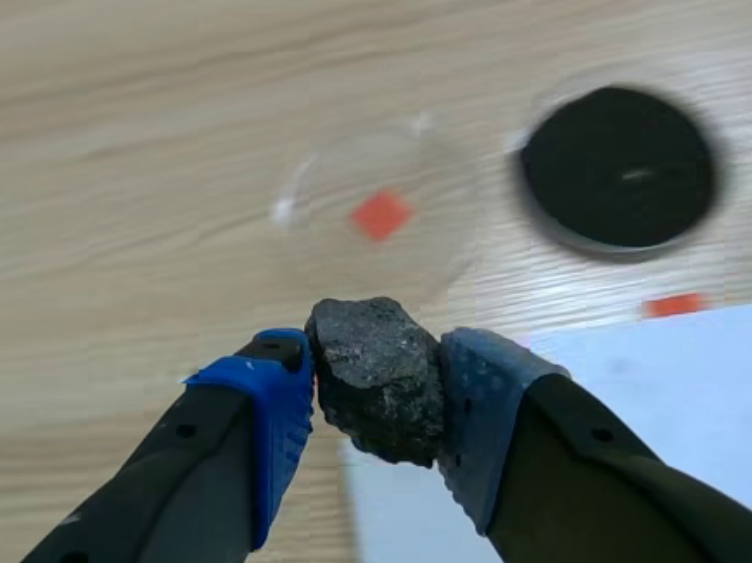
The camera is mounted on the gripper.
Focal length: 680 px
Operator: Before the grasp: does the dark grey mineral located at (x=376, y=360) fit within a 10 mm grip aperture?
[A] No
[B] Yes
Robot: A
